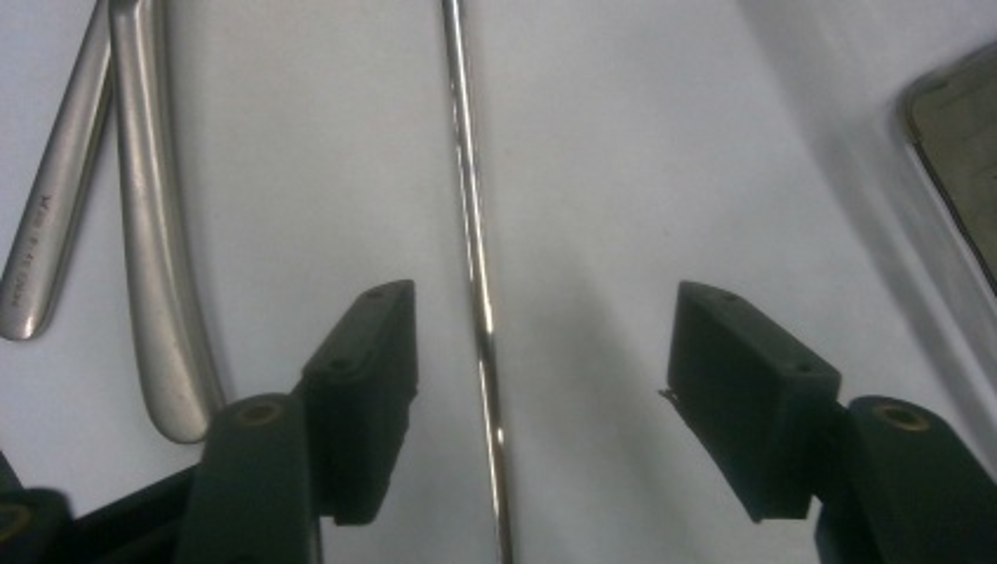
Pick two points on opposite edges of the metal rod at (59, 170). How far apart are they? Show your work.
Actual size ≈ 1.3 cm
Edge pixels: (39, 164), (89, 180)
Size in pixels = √((89 − 39)² + (180 − 164)²) = 52 px
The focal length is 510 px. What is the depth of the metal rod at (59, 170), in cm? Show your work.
Distance = focal length × actual size / size in pixels = 510 × 1.3 / 52 = 12.8 cm
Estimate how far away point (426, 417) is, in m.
0.14
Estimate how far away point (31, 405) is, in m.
0.13
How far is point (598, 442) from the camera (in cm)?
13.6
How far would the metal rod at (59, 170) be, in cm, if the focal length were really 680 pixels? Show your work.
Distance = focal length × actual size / size in pixels = 680 × 1.3 / 52 = 17.0 cm
